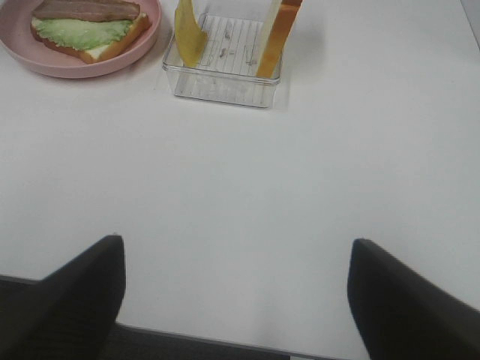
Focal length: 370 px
alignment offset from the tool axis to the cheese @ 190,39 = Left: 0.05 m and up: 0.05 m
end effector lateral offset to the bread @ 102,52 = Left: 0.16 m
forward gripper travel left to the bread @ 102,52 = 0.37 m
approach-axis distance from the jaw tips to the cheese @ 190,39 = 0.40 m
